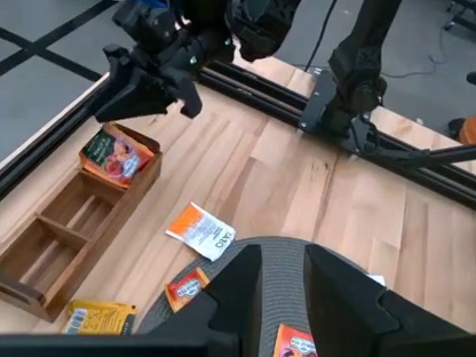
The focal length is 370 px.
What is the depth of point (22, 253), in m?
0.402
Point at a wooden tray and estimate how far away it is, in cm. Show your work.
Position in the image: (34, 276)
Endpoints: (51, 197), (104, 249)
Size in pixels = √((104 - 51)² + (249 - 197)²) = 74 px
True size ≈ 8.5 cm
Depth = focal length · true size / size in pixels = 370 · 8.5 / 74 = 42.5 cm
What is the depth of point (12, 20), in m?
1.942
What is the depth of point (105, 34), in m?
2.068
